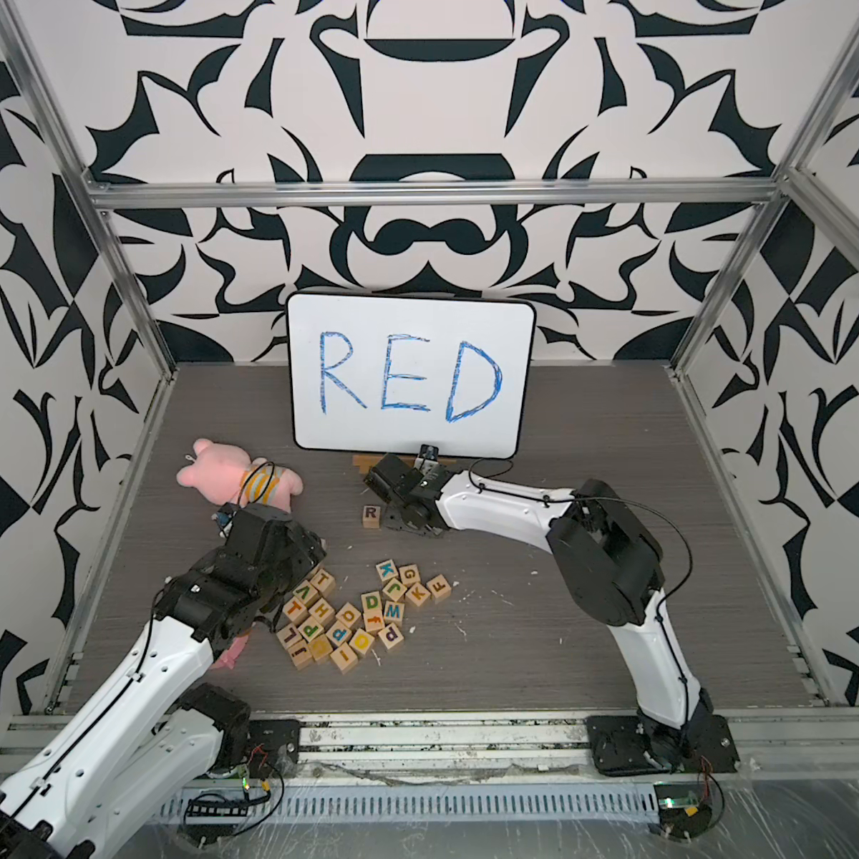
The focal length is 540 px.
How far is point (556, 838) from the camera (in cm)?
69.4
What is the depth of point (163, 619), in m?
0.531
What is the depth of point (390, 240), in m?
1.038
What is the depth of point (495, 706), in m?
0.796
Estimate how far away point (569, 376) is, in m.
1.244
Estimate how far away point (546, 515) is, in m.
0.577
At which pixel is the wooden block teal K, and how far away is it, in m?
(386, 569), 0.898 m
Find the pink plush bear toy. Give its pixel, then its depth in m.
(219, 469), 0.957 m
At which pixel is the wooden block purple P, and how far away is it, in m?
(390, 636), 0.830 m
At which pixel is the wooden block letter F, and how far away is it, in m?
(439, 586), 0.878 m
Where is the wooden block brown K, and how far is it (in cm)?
(418, 593), 87.2 cm
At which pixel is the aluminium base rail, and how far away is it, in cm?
(552, 751), 76.4 cm
